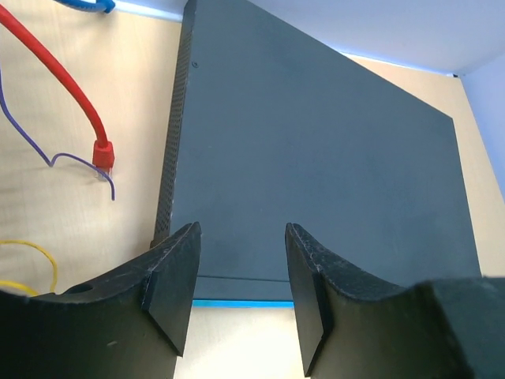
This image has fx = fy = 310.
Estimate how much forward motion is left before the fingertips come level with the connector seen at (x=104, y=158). 7.0 centimeters
